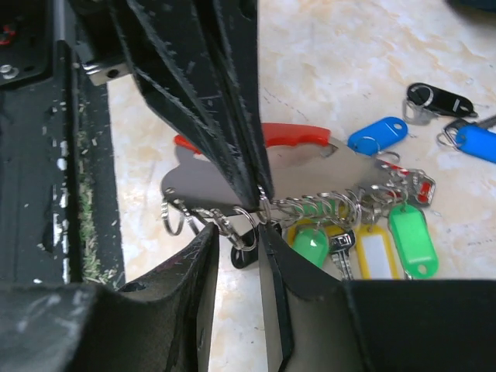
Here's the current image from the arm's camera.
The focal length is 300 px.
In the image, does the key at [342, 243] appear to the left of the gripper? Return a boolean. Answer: false
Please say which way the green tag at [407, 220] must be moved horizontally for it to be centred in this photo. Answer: left
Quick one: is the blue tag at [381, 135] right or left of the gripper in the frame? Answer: right
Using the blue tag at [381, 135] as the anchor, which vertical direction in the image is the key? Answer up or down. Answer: down
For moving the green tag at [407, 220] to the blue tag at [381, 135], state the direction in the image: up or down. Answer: up
